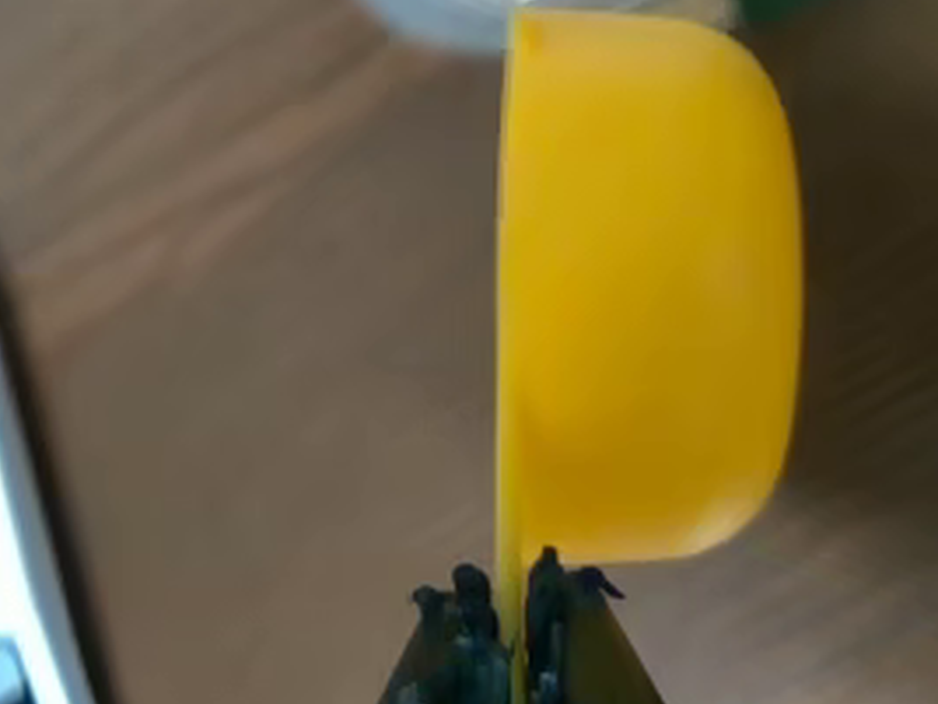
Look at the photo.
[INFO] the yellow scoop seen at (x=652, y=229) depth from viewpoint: 11 centimeters.
